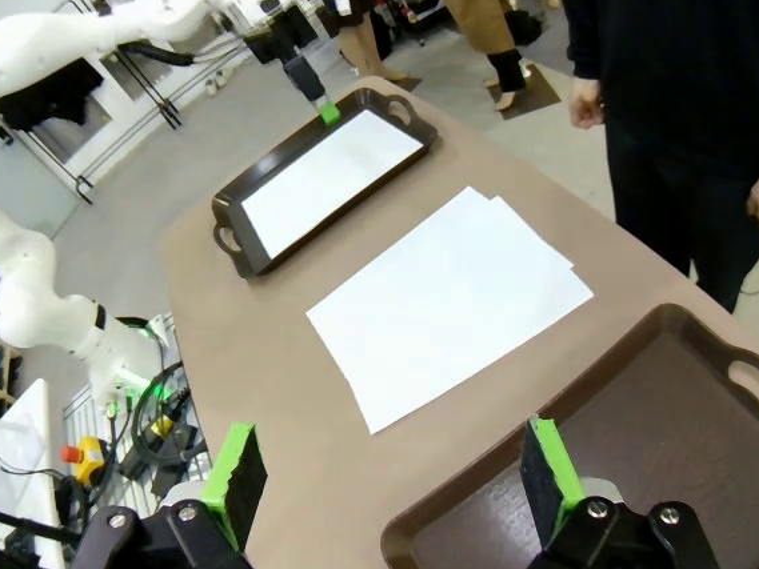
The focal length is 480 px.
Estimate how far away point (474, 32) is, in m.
1.827
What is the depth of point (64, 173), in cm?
393.0
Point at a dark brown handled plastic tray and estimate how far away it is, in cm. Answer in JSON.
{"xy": [655, 421], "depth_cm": 40.5}
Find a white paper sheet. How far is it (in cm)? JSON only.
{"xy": [471, 284], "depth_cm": 58.7}
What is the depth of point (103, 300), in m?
2.806
